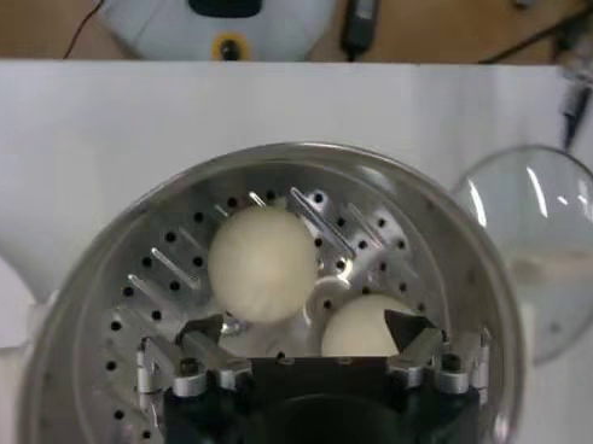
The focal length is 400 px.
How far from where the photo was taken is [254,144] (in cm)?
42.6

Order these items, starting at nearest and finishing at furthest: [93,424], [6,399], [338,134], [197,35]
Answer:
[6,399]
[93,424]
[338,134]
[197,35]

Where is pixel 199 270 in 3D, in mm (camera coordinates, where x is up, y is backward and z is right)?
(-34, -272, -66)

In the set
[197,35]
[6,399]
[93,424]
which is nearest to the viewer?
[6,399]

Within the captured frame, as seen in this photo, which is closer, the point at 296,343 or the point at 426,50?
the point at 296,343

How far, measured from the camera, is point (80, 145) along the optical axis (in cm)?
38.3

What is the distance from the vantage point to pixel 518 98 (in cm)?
50.7

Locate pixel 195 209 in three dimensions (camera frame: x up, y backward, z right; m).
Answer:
(0.008, -0.267, -0.068)

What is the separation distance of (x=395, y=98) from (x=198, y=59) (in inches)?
21.88

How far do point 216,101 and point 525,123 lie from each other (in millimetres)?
386

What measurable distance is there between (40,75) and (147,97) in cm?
9.8

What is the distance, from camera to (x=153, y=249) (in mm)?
262

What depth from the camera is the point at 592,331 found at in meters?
0.552

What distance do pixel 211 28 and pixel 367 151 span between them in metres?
0.778

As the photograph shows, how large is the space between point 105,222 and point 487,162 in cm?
44.6

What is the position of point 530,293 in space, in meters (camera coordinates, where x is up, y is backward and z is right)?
(-0.093, -0.514, 0.302)

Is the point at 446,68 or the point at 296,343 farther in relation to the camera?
the point at 446,68

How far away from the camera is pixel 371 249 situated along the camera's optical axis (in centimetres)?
30.6

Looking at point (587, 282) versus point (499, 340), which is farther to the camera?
point (587, 282)

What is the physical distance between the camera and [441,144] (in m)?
0.480

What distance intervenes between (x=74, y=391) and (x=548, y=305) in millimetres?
548

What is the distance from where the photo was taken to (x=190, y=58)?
2.819ft

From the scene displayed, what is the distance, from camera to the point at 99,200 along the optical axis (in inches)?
15.36
